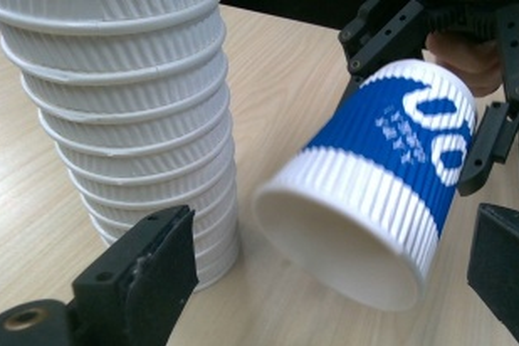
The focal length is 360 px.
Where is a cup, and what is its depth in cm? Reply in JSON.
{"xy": [353, 205], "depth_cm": 11.5}
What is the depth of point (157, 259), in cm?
7.5
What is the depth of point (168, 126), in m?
0.136
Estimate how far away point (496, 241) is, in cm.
7.8
